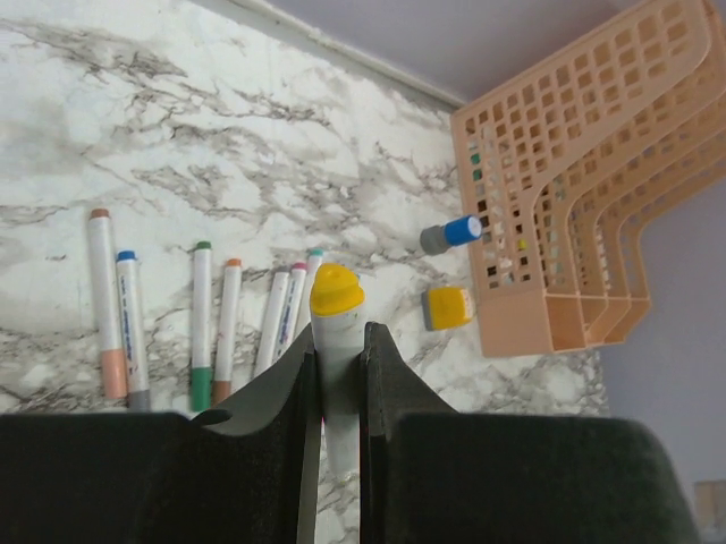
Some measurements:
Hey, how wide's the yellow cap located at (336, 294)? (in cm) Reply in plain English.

The real-world width of the yellow cap located at (336, 294) is close to 1.2 cm.

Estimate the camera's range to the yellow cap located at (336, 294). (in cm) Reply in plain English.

The camera is separated from the yellow cap located at (336, 294) by 10.6 cm.

